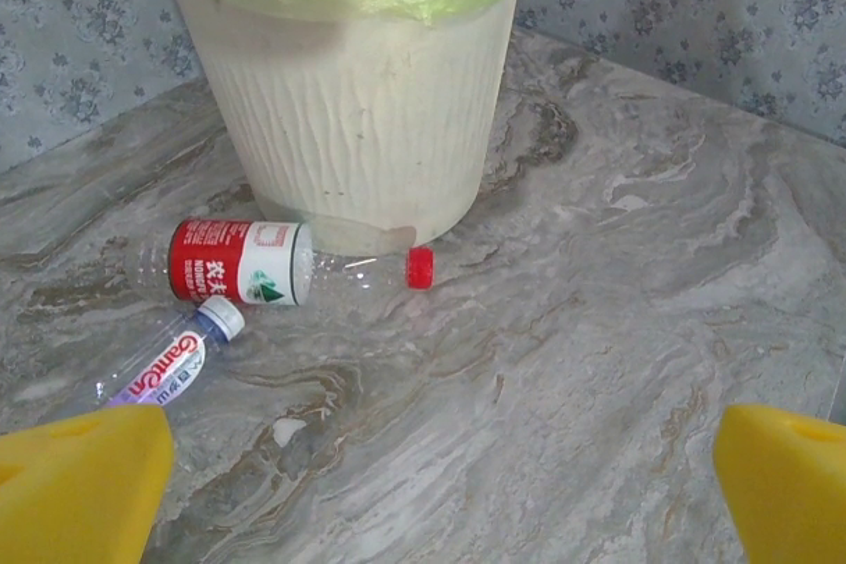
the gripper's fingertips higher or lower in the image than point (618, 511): higher
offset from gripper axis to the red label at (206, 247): left: 17 cm, then down: 11 cm
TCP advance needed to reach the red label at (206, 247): 28 cm
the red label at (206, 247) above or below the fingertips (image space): above
